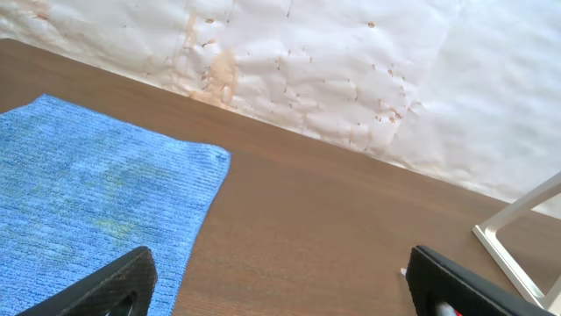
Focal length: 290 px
Q: Need depth of the stained white wall at <351, 61> from the camera. [meters]
A: About 0.553 meters.
Q: Depth of the brown wooden bench at <333, 219> from the viewer? [meters]
A: About 0.407 meters.
Q: distance from camera to the surface at <46, 70>? [meters]
A: About 0.497 meters.
Q: How far from the camera would you say the flat blue woven cloth at <88, 193> is? [meters]
A: About 0.304 meters.
Q: What's the distance between the flat blue woven cloth at <88, 193> and the surface at <359, 283>? [meters]
A: About 0.318 meters.
Q: Tell me the distance between the camera and the surface at <359, 283>. [meters]
A: About 0.325 meters.
Q: What depth would a depth sensor at the camera report for the surface at <275, 68>? [meters]
A: About 0.565 meters.
Q: Distance from camera: which is greater, the surface at <441, 269> or the surface at <370, 130>?
A: The surface at <370, 130>.
